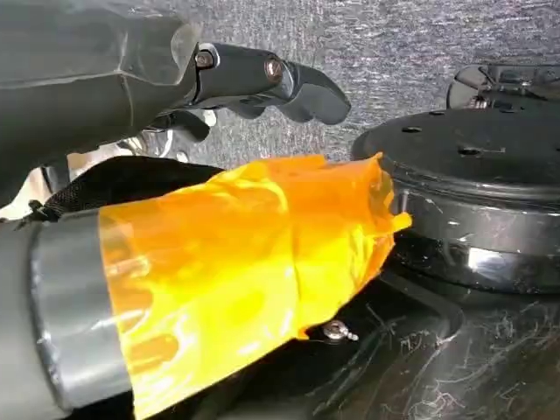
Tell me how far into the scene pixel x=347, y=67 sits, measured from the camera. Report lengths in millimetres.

708 mm

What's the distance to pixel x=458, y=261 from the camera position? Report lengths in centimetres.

14 cm

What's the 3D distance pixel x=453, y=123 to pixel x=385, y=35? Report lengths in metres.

0.55 m

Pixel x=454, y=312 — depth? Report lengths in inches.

5 in

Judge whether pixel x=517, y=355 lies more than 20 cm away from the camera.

no

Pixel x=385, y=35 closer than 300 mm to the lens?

no

